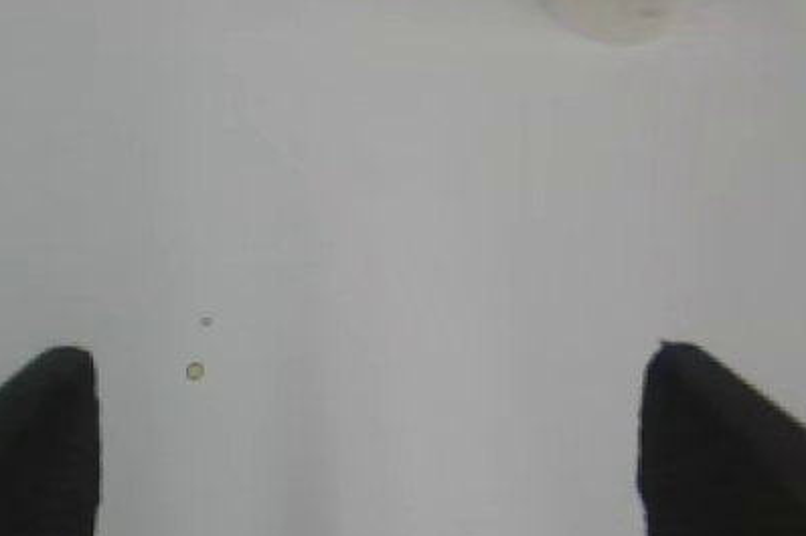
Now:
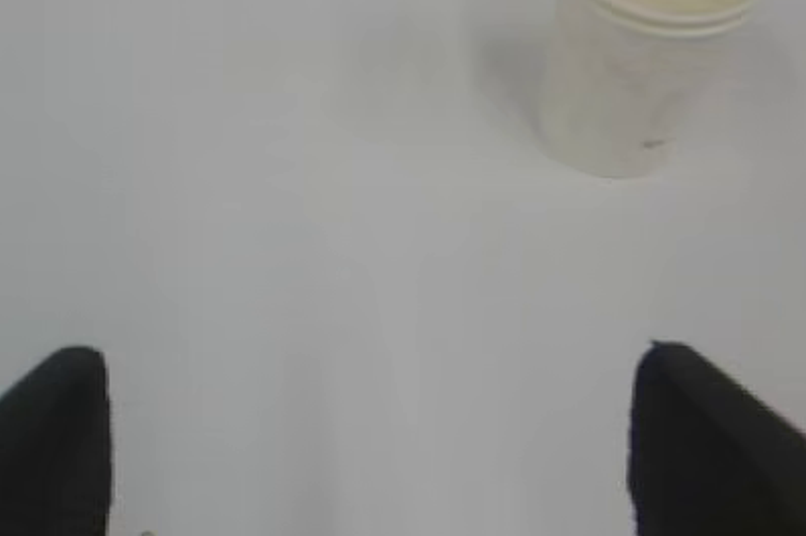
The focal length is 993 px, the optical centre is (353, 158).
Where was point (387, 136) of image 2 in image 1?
[411, 5]
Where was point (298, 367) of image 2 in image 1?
[333, 202]
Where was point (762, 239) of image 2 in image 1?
[746, 99]
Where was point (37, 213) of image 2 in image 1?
[99, 68]
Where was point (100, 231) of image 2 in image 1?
[155, 85]
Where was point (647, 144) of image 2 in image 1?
[646, 12]
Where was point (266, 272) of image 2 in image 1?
[303, 122]
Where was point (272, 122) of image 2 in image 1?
out of view
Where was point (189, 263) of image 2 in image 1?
[235, 114]
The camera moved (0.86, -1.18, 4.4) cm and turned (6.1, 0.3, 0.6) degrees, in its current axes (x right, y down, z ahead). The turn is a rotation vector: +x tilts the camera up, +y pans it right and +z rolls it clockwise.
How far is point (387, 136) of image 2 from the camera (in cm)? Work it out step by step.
Same point in image 1: (411, 5)
Lens distortion: small
Corrected for the turn = (411, 5) rotated by (-6.1, -0.3, -0.6) degrees = (404, 111)
Disparity in y = 111 − 136 = -25 px
Pixels from centre = 111 − 158 = -47 px
Depth = (focal length × move down − pixels from centre × move ahead) / disparity = (993 × (-1.18) − (-47) × 4.4) / (-25) = (-1171.74 − (-206.8)) / (-25) = -964.94 / (-25) = 38.6 cm
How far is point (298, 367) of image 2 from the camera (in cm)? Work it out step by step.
Same point in image 1: (333, 202)
Lens distortion: small
Corrected for the turn = (333, 202) rotated by (-6.1, -0.3, -0.6) degrees = (329, 309)
Disparity in y = 309 − 367 = -58 px
Pixels from centre = 309 − 158 = 151 px
Depth = (focal length × move down − pixels from centre × move ahead) / disparity = (993 × (-1.18) − 151 × 4.4) / (-58) = (-1171.74 − 664.4) / (-58) = -1836.14 / (-58) = 31.7 cm
